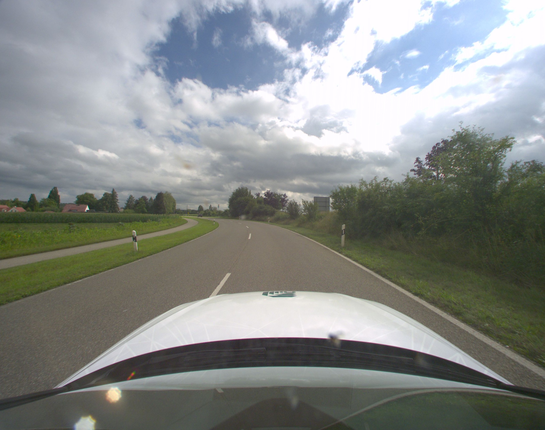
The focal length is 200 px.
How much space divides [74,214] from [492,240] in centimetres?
7140

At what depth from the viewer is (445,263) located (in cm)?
614

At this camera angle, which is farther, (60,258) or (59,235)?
(59,235)

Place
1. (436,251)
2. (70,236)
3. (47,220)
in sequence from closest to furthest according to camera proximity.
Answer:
(436,251)
(70,236)
(47,220)

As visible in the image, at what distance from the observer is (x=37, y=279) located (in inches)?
211

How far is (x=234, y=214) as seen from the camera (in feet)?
262

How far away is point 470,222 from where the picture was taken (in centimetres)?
687

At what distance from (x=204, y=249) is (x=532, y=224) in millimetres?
11212

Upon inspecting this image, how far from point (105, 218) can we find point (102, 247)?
162 ft

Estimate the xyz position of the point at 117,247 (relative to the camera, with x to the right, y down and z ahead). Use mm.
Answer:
(-8428, 1777, 10840)

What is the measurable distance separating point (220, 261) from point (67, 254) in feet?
27.4

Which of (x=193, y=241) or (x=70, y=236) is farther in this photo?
(x=70, y=236)

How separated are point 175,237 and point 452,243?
1668cm

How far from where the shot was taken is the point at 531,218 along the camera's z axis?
5298mm

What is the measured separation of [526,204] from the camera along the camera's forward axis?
5.91 meters

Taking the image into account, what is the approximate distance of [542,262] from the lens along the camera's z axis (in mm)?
4280

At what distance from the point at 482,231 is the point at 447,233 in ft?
3.14

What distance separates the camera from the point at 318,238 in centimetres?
1222

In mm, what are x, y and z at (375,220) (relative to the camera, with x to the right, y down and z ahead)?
(5198, 336, 10676)

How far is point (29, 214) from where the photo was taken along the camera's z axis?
153ft

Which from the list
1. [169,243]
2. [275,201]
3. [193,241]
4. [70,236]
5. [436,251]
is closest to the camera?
[436,251]

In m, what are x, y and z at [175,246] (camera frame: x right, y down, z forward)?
(-5.43, 1.74, 10.99)

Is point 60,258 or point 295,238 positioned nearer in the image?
point 60,258
